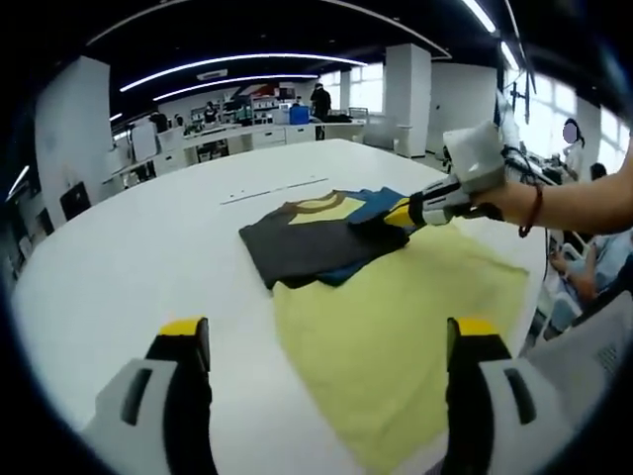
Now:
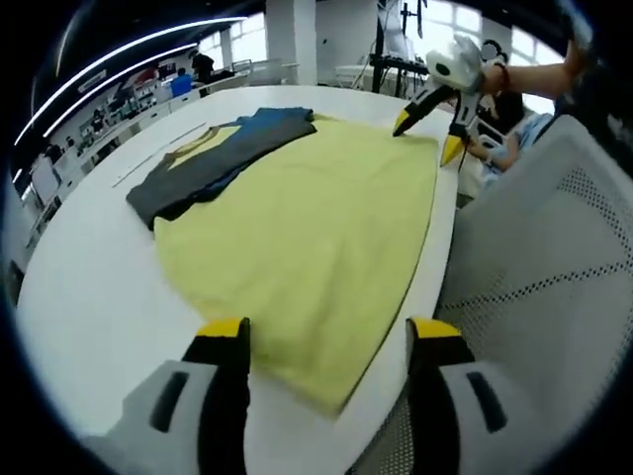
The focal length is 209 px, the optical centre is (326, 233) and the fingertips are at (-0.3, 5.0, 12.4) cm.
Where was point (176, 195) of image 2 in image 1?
[299, 265]
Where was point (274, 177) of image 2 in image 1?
[394, 285]
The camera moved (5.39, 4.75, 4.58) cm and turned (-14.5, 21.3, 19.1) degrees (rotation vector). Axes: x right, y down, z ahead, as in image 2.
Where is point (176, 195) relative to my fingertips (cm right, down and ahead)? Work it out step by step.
Same point in image 1: (299, 265)
Lens distortion: too large to triangulate
Depth by eye: about 20.1 cm
Right of the camera: about -18.0 cm
Down from the camera: about -4.5 cm
Offset = (right, down, depth) - fingertips = (-18.0, -4.5, 20.1) - (-0.3, 5.0, 12.4) = (-17.7, -9.5, 7.7) cm
Between the fingers? no
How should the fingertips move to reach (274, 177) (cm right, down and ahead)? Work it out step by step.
Same point in image 1: (394, 285)
Lens distortion: too large to triangulate
Depth by eye: about 22.8 cm
Right of the camera: about -5.9 cm
Down from the camera: about -6.3 cm
Offset = (right, down, depth) - fingertips = (-5.9, -6.3, 22.8) - (-0.3, 5.0, 12.4) = (-5.6, -11.3, 10.4) cm
Between the fingers? no
